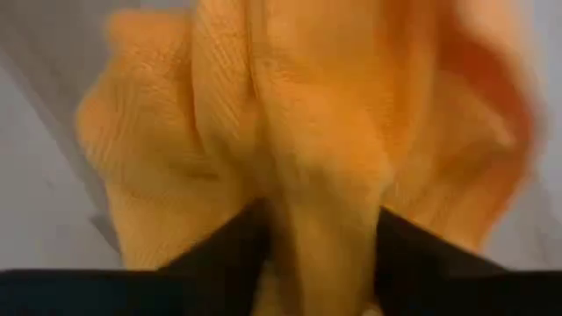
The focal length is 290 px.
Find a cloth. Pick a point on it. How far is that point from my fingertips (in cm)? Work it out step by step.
Where the fingertips would meet: pixel (310, 208), depth ≈ 10.9 cm
Cloth: pixel (338, 108), depth ≈ 8.8 cm
Forward = object depth - fingertip depth = 8.8 - 10.9 = -2.1 cm
Right of the fingertips ≈ 0.7 cm
Down from the fingertips ≈ -3.4 cm
Straight-line distance = √(forward² + right² + down²) = √((-2.1)² + 0.7² + (-3.4)²) = 4.1 cm
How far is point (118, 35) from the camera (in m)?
0.091
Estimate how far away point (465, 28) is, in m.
0.103
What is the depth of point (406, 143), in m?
0.102
